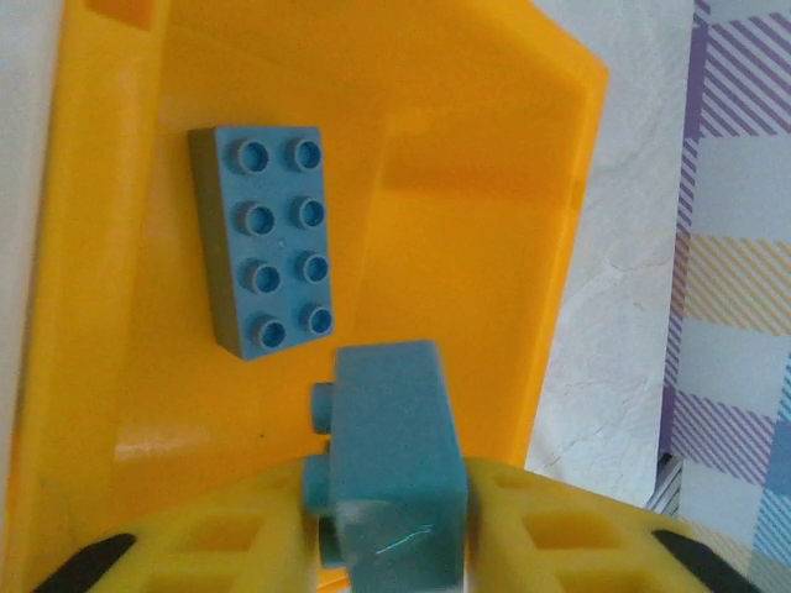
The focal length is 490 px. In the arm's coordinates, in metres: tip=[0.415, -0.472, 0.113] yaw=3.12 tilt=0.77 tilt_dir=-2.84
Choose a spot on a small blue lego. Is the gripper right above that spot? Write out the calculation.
Small blue lego: at (386, 491)
Going straight down, the gripper lands at: (211, 368)
Offset right in the picture ≈ -0.015 m, ignoring height (the point only appears right of the landing spot because of the viewpoint)
Offset up in the picture ≈ 0.013 m, ignoring height (the point only appears below the landing spot because of the viewpoint)
Picture right, in the arm's axes = (cos(yaw), sin(yaw)) = (cos(3.12), sin(3.12)) = (-1.000, 0.022)
Picture up, in the arm's axes = (-sin(yaw), cos(yaw)) = (-0.022, -1.000)
Move = offset right × picture right + offset up × picture up = -0.015 × (-1.000, 0.022) + 0.013 × (-0.022, -1.000) = (0.015, -0.013) m
Target = tip + move = (0.415, -0.472) + (0.015, -0.013) = (0.430, -0.485) m
Length of the move = √(0.015² + (-0.013)²) = 0.01985 m
Lined up (within 0.02 m)? 0.01985 < 0.02, so yes
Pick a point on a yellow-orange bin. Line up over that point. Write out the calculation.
Yellow-orange bin: at (454, 108)
Going straight down, the gripper lands at: (211, 368)
Offset right in the picture ≈ 0.067 m
Offset up in the picture ≈ 0.078 m
Picture right, in the arm's axes = (cos(yaw), sin(yaw)) = (cos(3.12), sin(3.12)) = (-1.000, 0.022)
Picture up, in the arm's axes = (-sin(yaw), cos(yaw)) = (-0.022, -1.000)
Move = offset right × picture right + offset up × picture up = 0.067 × (-1.000, 0.022) + 0.078 × (-0.022, -1.000) = (-0.069, -0.077) m
Target = tip + move = (0.415, -0.472) + (-0.069, -0.077) = (0.346, -0.549) m
Length of the move = √((-0.069)² + (-0.077)²) = 0.103 m
Already lined up (within 0.02 m)? 0.103 ≥ 0.02, so no
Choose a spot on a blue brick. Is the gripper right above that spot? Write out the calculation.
Blue brick: at (260, 178)
Going straight down, the gripper lands at: (211, 368)
Offset right in the picture ≈ 0.009 m
Offset up in the picture ≈ 0.057 m
Picture right, in the arm's axes = (cos(yaw), sin(yaw)) = (cos(3.12), sin(3.12)) = (-1.000, 0.022)
Picture up, in the arm's axes = (-sin(yaw), cos(yaw)) = (-0.022, -1.000)
Move = offset right × picture right + offset up × picture up = 0.009 × (-1.000, 0.022) + 0.057 × (-0.022, -1.000) = (-0.010, -0.057) m
Target = tip + move = (0.415, -0.472) + (-0.010, -0.057) = (0.405, -0.529) m
Length of the move = √((-0.010)² + (-0.057)²) = 0.058 m
Lined up (within 0.02 m)? 0.058 ≥ 0.02, so no
